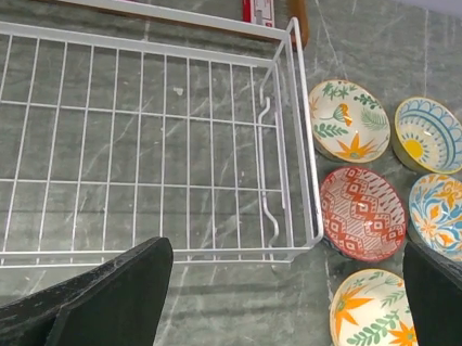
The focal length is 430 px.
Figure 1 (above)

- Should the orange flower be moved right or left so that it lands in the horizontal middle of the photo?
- Left
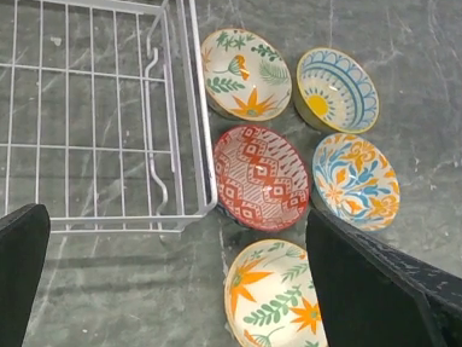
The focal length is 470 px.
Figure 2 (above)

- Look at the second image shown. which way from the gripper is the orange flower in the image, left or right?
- Right
